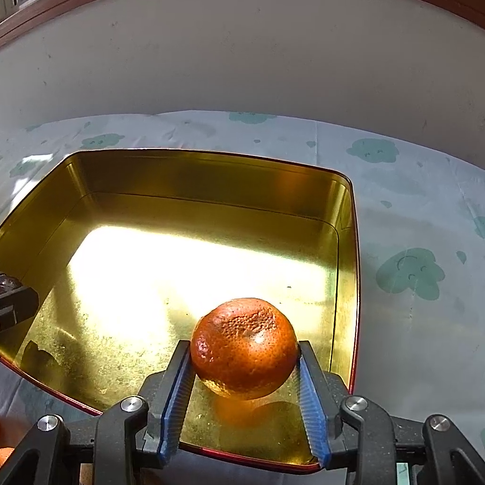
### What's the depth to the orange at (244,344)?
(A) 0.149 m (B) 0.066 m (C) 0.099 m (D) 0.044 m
(C)

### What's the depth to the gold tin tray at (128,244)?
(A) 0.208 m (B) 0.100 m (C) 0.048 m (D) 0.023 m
(A)

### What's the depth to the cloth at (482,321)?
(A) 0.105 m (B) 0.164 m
(B)

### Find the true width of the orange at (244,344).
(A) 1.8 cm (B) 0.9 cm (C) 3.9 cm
(C)

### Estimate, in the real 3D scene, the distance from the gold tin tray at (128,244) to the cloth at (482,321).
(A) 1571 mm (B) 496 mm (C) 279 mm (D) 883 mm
(C)

